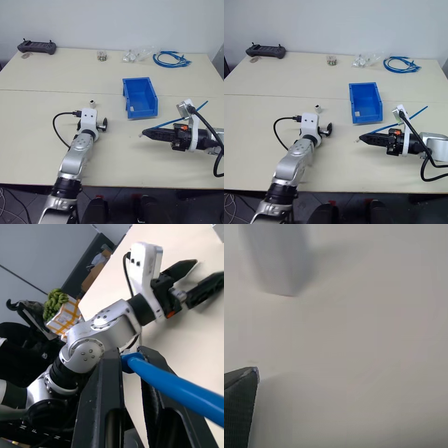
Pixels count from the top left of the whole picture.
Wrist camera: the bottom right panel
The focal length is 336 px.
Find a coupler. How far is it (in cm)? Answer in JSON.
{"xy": [274, 241], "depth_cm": 11.6}
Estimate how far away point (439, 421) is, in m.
0.096
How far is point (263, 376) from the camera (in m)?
0.107
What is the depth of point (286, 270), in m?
0.124
